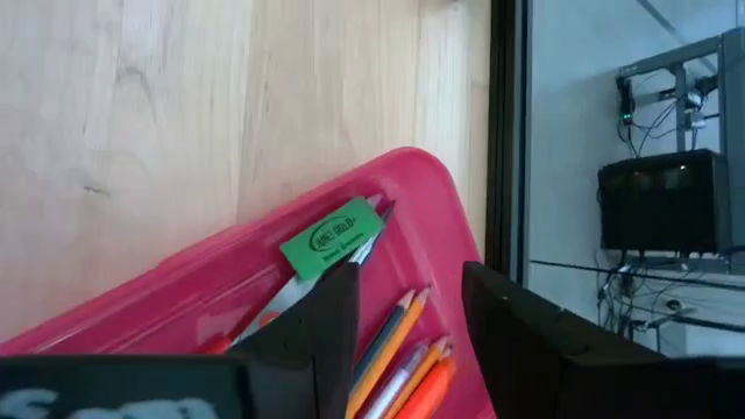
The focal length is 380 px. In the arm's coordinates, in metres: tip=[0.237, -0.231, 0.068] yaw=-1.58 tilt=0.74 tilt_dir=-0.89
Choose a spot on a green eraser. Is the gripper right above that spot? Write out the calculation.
Green eraser: pixel (332, 238)
Spot straight below the gripper: (315, 264)
Error right in the picture ~ 0.007 m
Error up in the picture ~ 0.011 m
Picture right, in the arm's axes = (cos(yaw), sin(yaw)) = (cos(-1.58), sin(-1.58)) = (-0.009, -1.000)
Picture up, in the arm's axes = (-sin(yaw), cos(yaw)) = (1.000, -0.009)
Move = error right * picture right + error up * picture up = 0.007 * (-0.009, -1.000) + 0.011 * (1.000, -0.009) = (0.011, -0.007) m
Goal = tip + move = (0.237, -0.231) + (0.011, -0.007) = (0.248, -0.238) m
Distance to move = sqrt(0.011**2 + (-0.007)**2) = 0.013 m
Lined up (within 0.02 m)? 0.013 < 0.02, so yes
